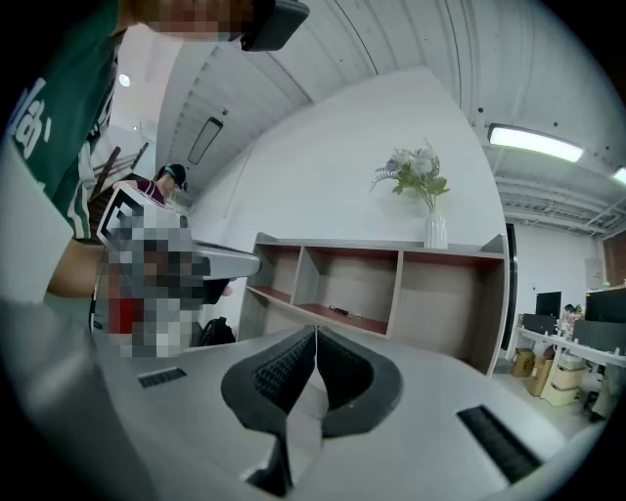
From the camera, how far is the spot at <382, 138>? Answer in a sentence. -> It's roughly 631 millimeters from the lens.
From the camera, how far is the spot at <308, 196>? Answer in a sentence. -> It's roughly 821 millimeters from the lens.
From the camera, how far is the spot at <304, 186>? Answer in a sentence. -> It's roughly 867 millimeters from the lens.
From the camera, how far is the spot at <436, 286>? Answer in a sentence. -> It's roughly 372 millimeters from the lens.
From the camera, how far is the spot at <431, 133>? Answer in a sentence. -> It's roughly 484 millimeters from the lens.
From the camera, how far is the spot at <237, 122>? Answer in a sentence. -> It's roughly 1663 millimeters from the lens.
